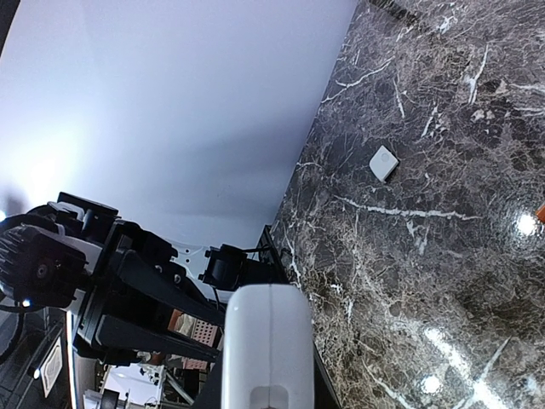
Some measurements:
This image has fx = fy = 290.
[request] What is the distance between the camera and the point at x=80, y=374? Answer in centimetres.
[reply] 399.4cm
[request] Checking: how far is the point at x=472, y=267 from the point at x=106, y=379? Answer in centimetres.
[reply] 402.6cm
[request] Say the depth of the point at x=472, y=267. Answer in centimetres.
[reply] 18.4cm
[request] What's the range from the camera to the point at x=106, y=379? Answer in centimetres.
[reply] 283.7cm
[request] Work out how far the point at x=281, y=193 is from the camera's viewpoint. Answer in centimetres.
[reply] 76.2cm
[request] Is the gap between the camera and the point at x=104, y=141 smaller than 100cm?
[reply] yes
